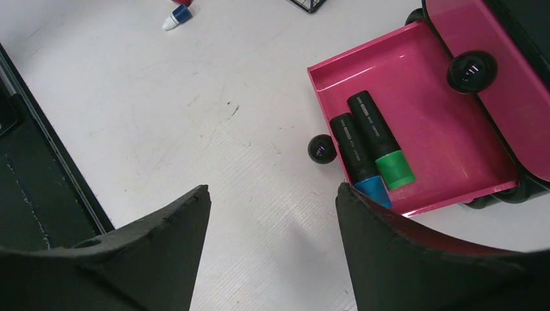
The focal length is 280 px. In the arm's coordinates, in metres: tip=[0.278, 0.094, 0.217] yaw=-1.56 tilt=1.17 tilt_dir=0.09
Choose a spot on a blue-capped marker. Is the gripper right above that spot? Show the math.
Blue-capped marker: pixel (360, 164)
Where the gripper would land: (304, 217)
Error right in the picture: about 0.061 m
Error up in the picture: about 0.044 m
Picture right, in the arm's axes = (cos(yaw), sin(yaw)) = (cos(-1.56), sin(-1.56)) = (0.011, -1.000)
Picture up, in the arm's axes = (-sin(yaw), cos(yaw)) = (1.000, 0.011)
Move = error right * picture right + error up * picture up = 0.061 * (0.011, -1.000) + 0.044 * (1.000, 0.011) = (0.045, -0.061) m
Target = tip + move = (0.278, 0.094) + (0.045, -0.061) = (0.323, 0.033) m
Distance to move = sqrt(0.045^2 + (-0.061)^2) = 0.076 m
Lined up (within 0.02 m)? 0.076 >= 0.02, so no
